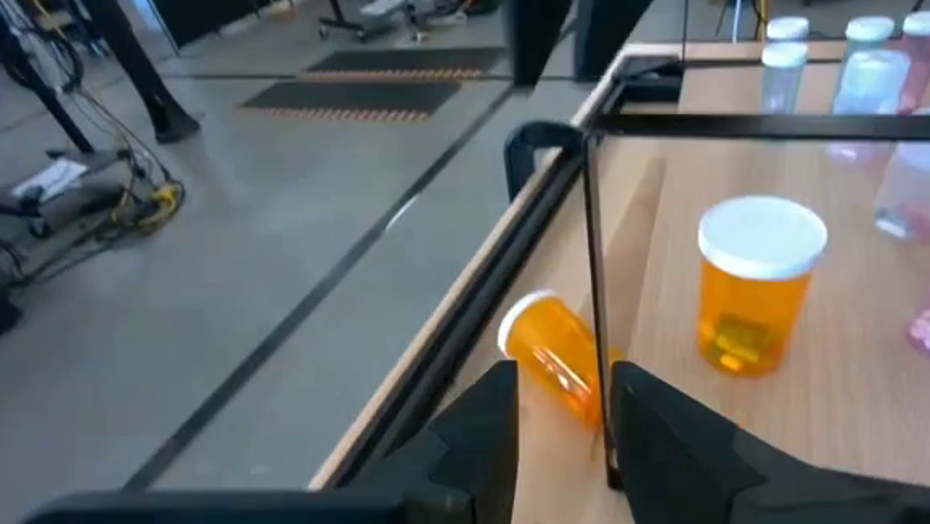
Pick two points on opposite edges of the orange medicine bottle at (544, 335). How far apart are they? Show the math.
Physical span ≈ 5.8 cm
Endpoints: (511, 307), (599, 382)
Apparent span = √((599 − 511)² + (382 − 307)²) = 116 px
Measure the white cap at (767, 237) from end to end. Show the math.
Physical span ≈ 4.5 cm
Endpoints: (699, 237), (826, 237)
Apparent span = 826 − 699 = 127 px
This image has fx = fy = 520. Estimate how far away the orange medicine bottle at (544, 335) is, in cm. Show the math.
Depth = focal length × physical span / apparent span = 520 × 5.8 / 116 = 26.0 cm
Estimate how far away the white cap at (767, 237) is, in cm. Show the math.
Depth = focal length × physical span / apparent span = 520 × 4.5 / 127 = 18.4 cm
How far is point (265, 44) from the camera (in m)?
4.013
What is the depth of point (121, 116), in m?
3.039
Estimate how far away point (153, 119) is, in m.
2.802
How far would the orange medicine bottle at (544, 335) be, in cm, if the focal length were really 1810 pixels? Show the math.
Depth = focal length × physical span / apparent span = 1810 × 5.8 / 116 = 90.5 cm
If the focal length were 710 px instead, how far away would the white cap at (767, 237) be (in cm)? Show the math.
Depth = focal length × physical span / apparent span = 710 × 4.5 / 127 = 25.2 cm
